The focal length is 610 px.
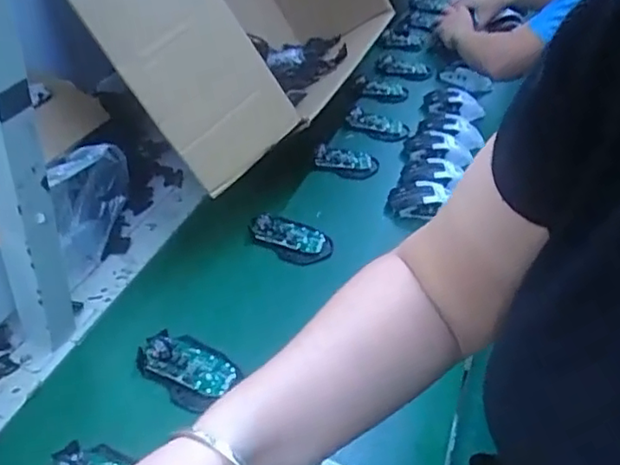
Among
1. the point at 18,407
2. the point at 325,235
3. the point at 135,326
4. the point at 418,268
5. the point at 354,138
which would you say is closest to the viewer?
the point at 418,268

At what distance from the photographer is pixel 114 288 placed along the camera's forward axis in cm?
72.1

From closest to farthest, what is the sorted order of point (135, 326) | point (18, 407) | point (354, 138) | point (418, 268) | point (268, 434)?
point (268, 434), point (418, 268), point (18, 407), point (135, 326), point (354, 138)

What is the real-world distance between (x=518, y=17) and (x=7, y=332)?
1339 mm

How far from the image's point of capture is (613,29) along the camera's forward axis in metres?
0.243

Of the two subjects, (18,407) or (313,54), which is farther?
(313,54)

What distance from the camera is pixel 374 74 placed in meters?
1.226

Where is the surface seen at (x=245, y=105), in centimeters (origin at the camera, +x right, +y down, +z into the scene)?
(-7.8, -15.4, 72.5)

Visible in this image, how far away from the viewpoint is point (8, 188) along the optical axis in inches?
19.99

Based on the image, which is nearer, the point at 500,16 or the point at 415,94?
the point at 415,94

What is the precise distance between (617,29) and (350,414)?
0.234 meters

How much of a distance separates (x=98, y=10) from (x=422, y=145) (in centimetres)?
53.7

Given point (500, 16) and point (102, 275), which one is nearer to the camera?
point (102, 275)

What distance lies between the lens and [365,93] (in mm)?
1158

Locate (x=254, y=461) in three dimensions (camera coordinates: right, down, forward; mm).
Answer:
(-27, 110, 291)

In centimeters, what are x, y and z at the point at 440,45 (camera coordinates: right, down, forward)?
(29.6, -42.5, 138.2)

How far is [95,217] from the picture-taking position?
73.9 cm

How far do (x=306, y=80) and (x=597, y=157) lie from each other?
0.811 meters

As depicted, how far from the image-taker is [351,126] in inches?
40.81

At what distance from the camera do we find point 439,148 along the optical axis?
3.251 feet

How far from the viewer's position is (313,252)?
2.614 feet

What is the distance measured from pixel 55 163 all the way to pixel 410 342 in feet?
1.538

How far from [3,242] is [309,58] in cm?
66.7
